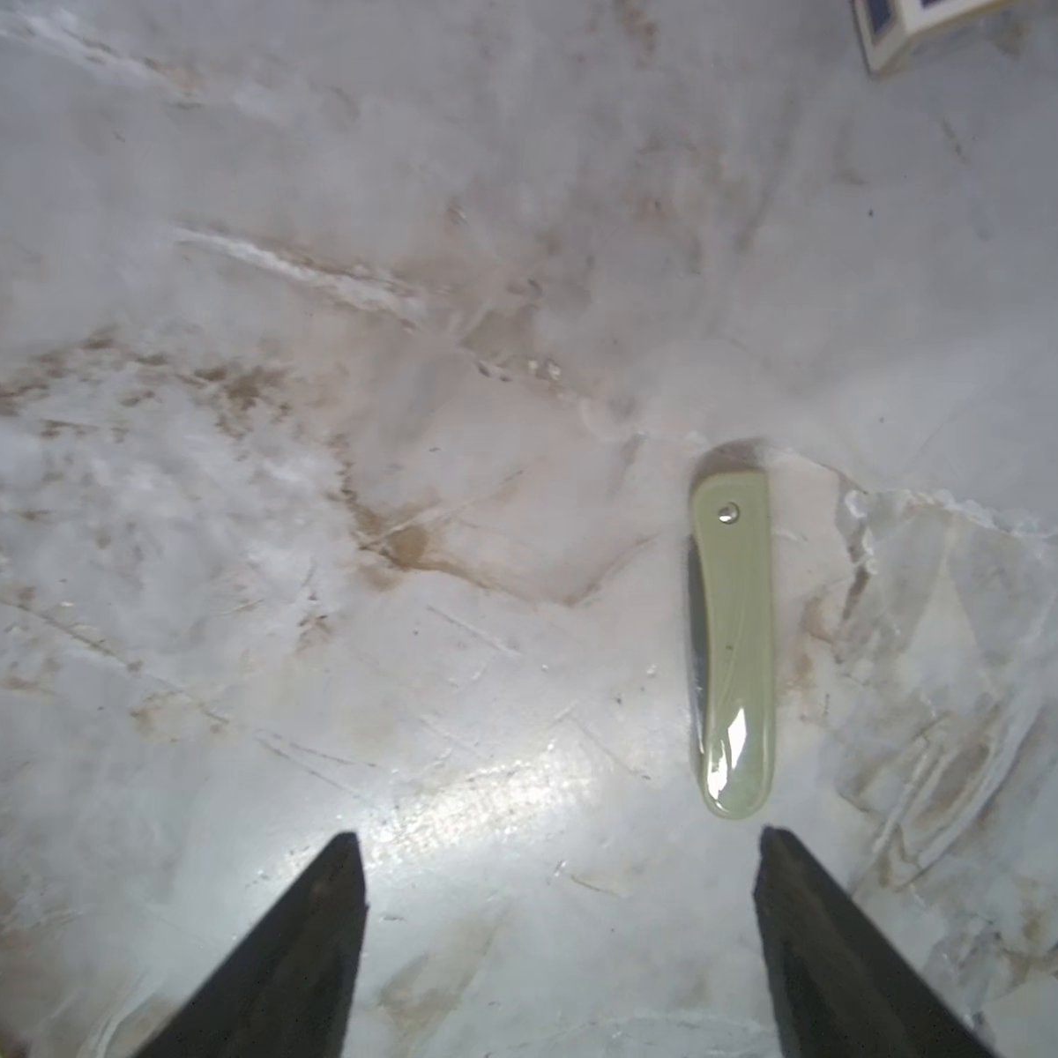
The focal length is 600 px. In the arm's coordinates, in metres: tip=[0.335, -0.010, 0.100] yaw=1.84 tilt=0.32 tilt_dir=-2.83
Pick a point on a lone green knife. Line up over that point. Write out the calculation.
Lone green knife: at (731, 631)
Where the gripper would land: (573, 660)
Offset right in the picture ~ 0.045 m
Offset up in the picture ~ 0.012 m
Picture right, in the arm's axes = (cos(yaw), sin(yaw)) = (cos(1.84), sin(1.84)) = (-0.266, 0.964)
Picture up, in the arm's axes = (-sin(yaw), cos(yaw)) = (-0.964, -0.266)
Move = offset right * picture right + offset up * picture up = 0.045 * (-0.266, 0.964) + 0.012 * (-0.964, -0.266) = (-0.024, 0.040) m
Target = tip + move = (0.335, -0.010) + (-0.024, 0.040) = (0.311, 0.030) m
Distance to move = sqrt((-0.024)**2 + 0.040**2) = 0.047 m
Lined up already (within 0.02 m)? 0.047 >= 0.02, so no
